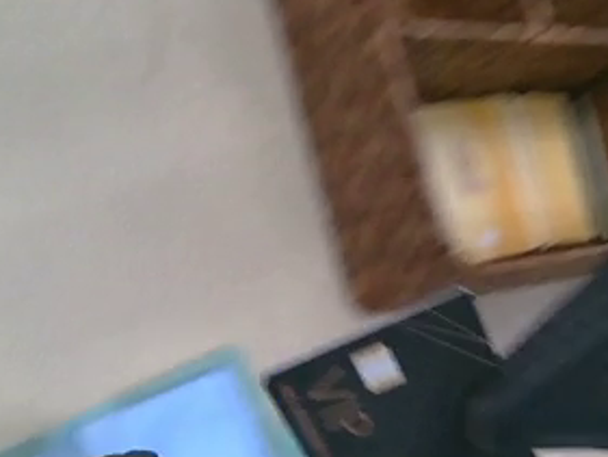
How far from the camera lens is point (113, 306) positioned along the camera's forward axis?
1.283 feet

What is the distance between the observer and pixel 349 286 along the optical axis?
0.446m

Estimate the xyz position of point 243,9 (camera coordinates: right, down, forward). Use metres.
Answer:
(-0.027, -0.103, 0.468)

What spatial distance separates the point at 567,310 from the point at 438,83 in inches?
10.55

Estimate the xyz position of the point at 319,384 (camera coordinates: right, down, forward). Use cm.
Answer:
(0.4, 3.8, 22.4)

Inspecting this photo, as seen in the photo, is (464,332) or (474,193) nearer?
(464,332)

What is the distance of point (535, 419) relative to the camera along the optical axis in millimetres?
222

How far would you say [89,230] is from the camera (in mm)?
397

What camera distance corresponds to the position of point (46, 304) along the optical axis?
0.379 meters

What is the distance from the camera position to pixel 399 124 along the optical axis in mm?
396

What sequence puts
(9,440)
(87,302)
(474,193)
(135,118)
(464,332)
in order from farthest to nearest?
(474,193) → (135,118) → (87,302) → (9,440) → (464,332)

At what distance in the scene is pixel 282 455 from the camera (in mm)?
400

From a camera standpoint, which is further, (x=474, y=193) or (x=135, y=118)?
(x=474, y=193)

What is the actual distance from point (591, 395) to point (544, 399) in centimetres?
1.2

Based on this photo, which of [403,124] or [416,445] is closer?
[416,445]

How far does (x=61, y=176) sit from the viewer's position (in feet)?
1.306

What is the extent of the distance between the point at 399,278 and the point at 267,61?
129mm

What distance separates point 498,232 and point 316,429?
0.941ft

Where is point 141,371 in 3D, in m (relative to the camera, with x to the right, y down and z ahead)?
(-0.064, 0.059, 0.388)

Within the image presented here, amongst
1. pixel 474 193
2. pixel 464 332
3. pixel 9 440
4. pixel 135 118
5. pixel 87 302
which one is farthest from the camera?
pixel 474 193

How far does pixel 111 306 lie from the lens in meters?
0.391

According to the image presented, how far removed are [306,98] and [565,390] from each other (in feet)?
0.854

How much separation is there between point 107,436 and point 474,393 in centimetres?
18.5
